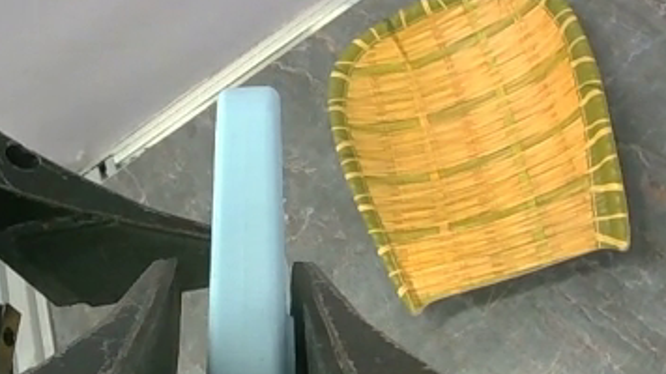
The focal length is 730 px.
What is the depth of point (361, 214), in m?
0.464
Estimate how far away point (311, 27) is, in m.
0.604
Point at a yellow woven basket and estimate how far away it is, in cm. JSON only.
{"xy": [466, 103], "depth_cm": 49.0}
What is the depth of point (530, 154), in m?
0.443
